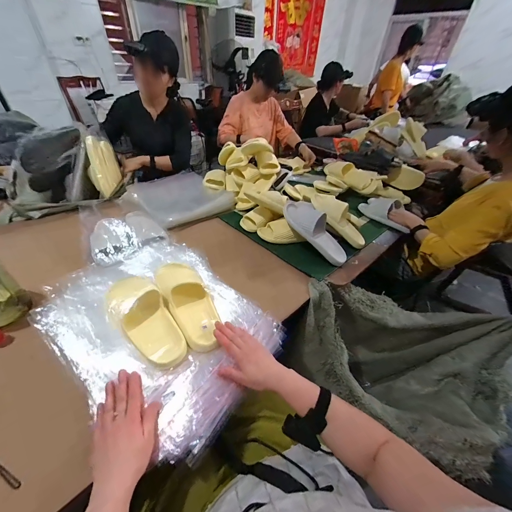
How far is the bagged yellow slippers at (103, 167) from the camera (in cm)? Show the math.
Edge pixels: (87, 135), (108, 198)
Actual size parallel to the image plane ≈ 31.6 cm
Size in pixels = sqrt((108 - 87)^2 + (198 - 135)^2) = 66 px
Focal length ≈ 230 px
Depth = focal length * actual size / size in pixels = 230 * 31.6 / 66 = 110.1 cm
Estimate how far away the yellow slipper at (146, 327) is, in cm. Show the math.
Edge pixels: (121, 279), (172, 367)
Actual size parallel to the image plane ≈ 22.2 cm
Size in pixels = sqrt((172 - 121)^2 + (367 - 279)^2) = 102 px
Depth = focal length * actual size / size in pixels = 230 * 22.2 / 102 = 50.1 cm
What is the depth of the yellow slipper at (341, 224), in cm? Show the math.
Edge pixels: (316, 192), (361, 249)
Actual size parallel to the image plane ≈ 28.0 cm
Size in pixels = sqrt((361 - 316)^2 + (249 - 192)^2) = 73 px
Depth = focal length * actual size / size in pixels = 230 * 28.0 / 73 = 88.2 cm
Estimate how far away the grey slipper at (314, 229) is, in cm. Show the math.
Edge pixels: (285, 204), (346, 259)
Actual size parallel to the image plane ≈ 29.1 cm
Size in pixels = sqrt((346 - 285)^2 + (259 - 204)^2) = 82 px
Depth = focal length * actual size / size in pixels = 230 * 29.1 / 82 = 81.6 cm
